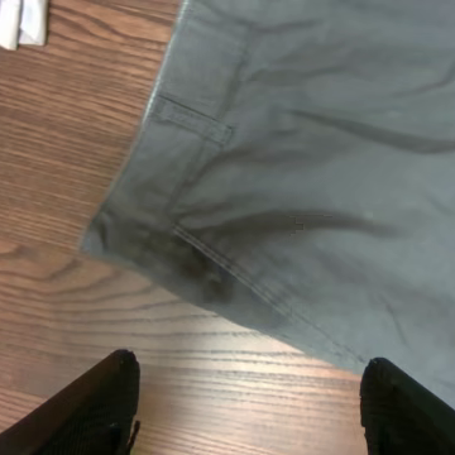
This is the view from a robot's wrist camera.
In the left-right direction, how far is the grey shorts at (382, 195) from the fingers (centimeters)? 8.2 cm right
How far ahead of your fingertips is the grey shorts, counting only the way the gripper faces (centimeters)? 17.2 cm
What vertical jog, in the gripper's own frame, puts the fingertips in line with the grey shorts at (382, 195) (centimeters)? 2.3 cm down
